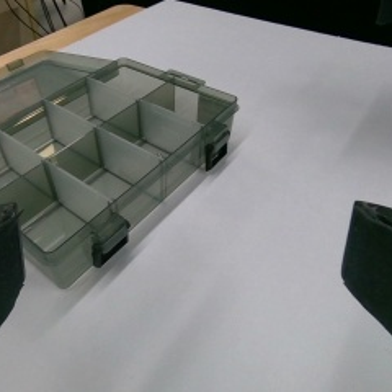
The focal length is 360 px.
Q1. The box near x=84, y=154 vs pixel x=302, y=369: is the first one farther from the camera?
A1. Yes.

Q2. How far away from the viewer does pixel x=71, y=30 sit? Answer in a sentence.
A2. I'd say 52.1 centimeters.

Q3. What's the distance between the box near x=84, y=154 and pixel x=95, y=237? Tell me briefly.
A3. About 8.3 centimeters apart.

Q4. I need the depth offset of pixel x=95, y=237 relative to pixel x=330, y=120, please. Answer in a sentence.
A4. My estimate is -14.8 centimeters.

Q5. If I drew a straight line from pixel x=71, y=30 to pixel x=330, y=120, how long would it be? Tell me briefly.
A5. roughly 40.3 centimeters

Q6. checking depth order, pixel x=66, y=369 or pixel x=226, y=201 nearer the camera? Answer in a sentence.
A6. Pixel x=66, y=369 is closest.

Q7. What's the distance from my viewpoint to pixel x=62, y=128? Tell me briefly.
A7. Approximately 28.3 centimeters.

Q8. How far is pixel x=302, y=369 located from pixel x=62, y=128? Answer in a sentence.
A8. It comes to 23.9 centimeters.

